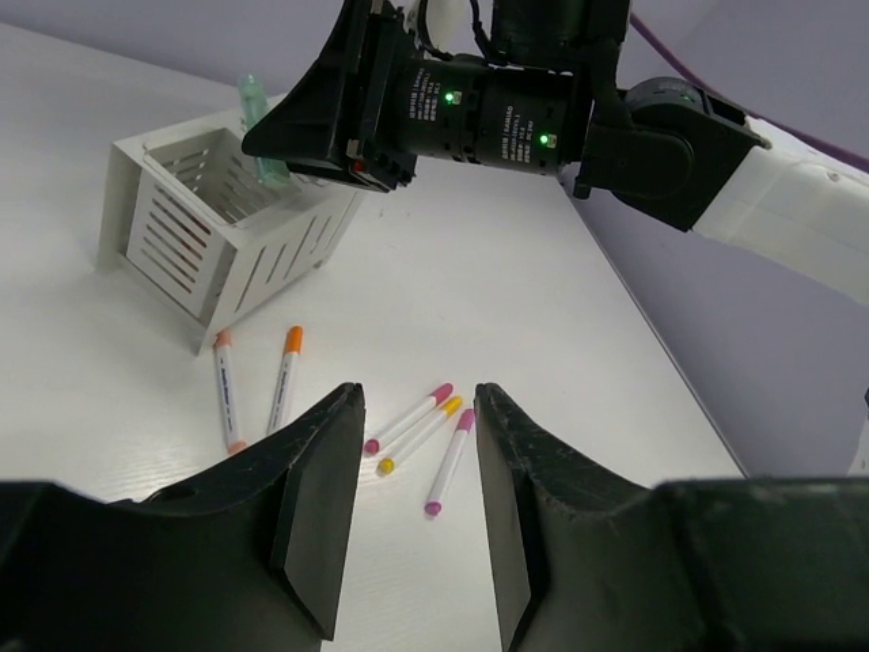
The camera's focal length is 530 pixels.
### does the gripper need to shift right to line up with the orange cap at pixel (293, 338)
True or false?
false

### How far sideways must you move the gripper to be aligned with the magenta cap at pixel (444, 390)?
1.3 centimeters to the right

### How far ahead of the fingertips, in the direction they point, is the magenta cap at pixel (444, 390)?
20.8 centimeters

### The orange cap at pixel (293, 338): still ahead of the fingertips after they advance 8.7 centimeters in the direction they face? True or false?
true

